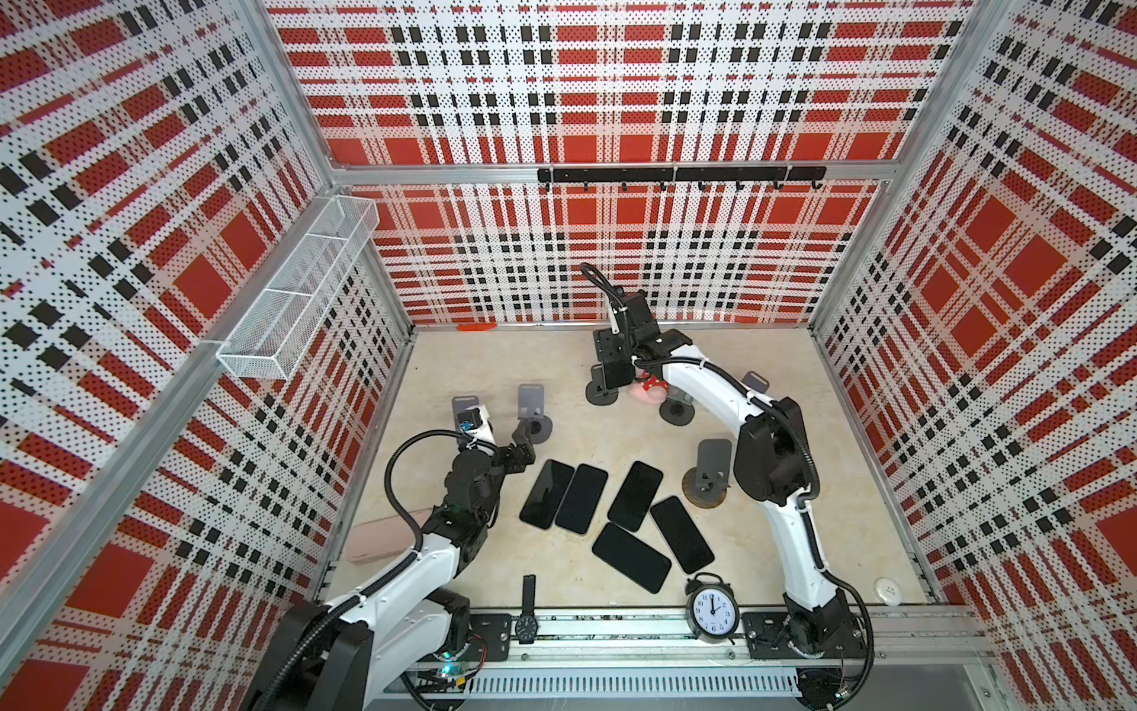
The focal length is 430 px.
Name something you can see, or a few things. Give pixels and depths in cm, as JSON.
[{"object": "black wristwatch", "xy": [527, 624], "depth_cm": 76.0}, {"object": "white wire basket", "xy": [269, 339], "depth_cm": 69.5}, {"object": "black hook rail", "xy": [584, 176], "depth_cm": 89.4}, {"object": "black alarm clock", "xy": [711, 608], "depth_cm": 75.6}, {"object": "white round puck", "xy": [885, 588], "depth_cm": 79.3}]
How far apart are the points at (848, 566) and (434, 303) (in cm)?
116.0
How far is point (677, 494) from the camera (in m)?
0.92
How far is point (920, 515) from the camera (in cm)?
89.4
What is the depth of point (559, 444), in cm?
99.8
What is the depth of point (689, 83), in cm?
79.8
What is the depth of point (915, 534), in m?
0.91
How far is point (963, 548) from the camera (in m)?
0.79
